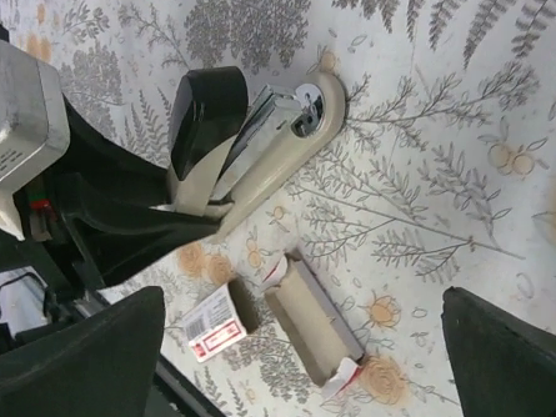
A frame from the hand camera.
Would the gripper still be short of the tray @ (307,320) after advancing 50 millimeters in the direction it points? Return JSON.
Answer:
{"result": true}
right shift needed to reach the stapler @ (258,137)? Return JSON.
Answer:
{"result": false}
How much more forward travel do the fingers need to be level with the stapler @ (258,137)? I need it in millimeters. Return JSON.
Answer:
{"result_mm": 123}
